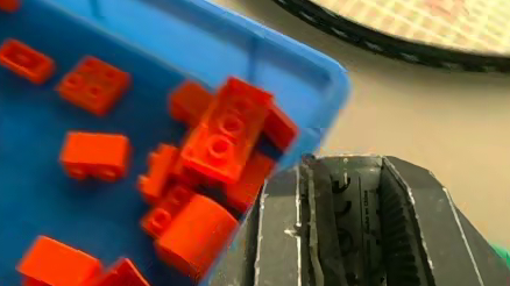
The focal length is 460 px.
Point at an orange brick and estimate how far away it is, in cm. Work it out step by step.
Position in the image: (54, 266)
Edges: (24, 257), (86, 283)
Size in pixels = √((86 - 24)² + (283 - 257)²) = 67 px
Physical size ≈ 3.2 cm
Depth = focal length × physical size / size in pixels = 460 × 3.2 / 67 = 22.0 cm
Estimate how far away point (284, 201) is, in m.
0.075
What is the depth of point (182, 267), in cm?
22.1
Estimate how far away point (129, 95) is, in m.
0.281
